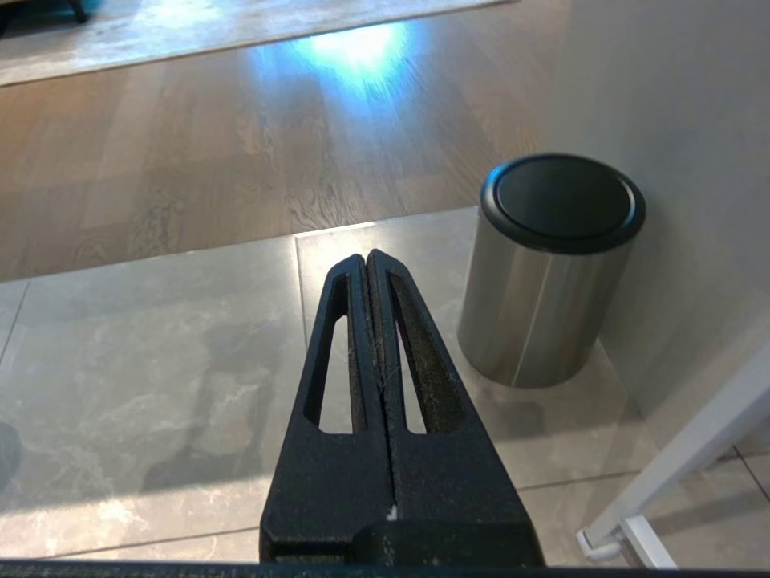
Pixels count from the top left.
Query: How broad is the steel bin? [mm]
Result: 195 mm
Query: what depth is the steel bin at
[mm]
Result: 618 mm
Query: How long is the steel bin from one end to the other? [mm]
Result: 354 mm
